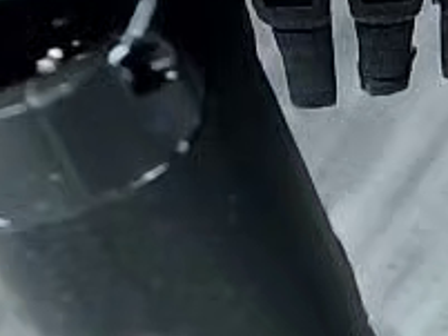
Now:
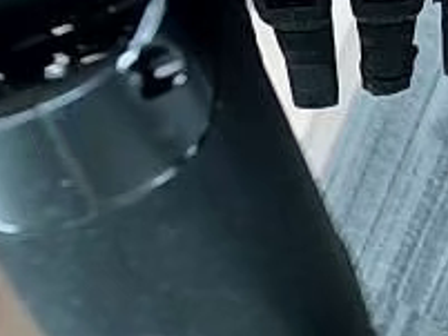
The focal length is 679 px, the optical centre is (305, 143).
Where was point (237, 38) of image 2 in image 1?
on the gripper
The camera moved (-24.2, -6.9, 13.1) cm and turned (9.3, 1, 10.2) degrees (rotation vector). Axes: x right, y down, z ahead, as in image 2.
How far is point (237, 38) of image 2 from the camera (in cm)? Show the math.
Same point in image 1: it moves with the camera, so can't triangulate
Depth by eye ≈ 6.7 cm
